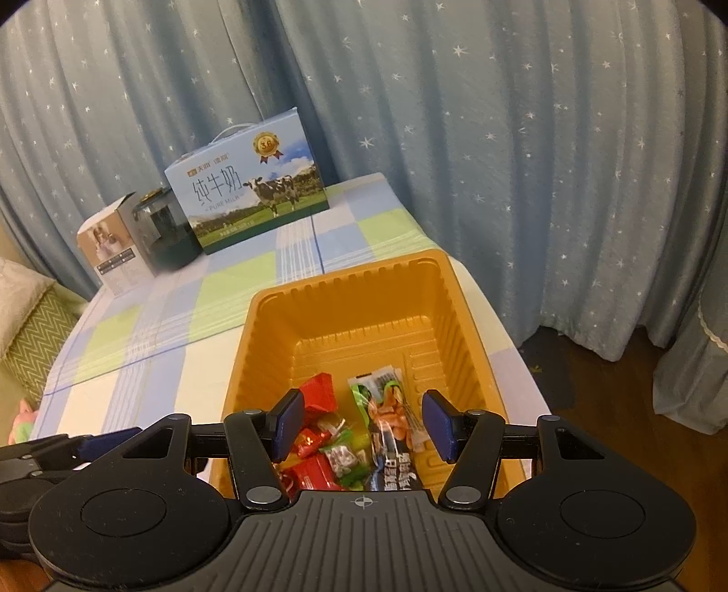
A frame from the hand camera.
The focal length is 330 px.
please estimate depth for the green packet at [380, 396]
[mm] 286mm
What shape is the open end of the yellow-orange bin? Rectangular with rounded corners
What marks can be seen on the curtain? The curtain is dotted with small, pale stars.
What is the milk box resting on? It is on a table covered with a checked cloth in pale blue, green and white.
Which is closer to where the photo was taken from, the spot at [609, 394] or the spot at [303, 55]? the spot at [303, 55]
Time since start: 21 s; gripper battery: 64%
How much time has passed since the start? 21 seconds have passed since the start.
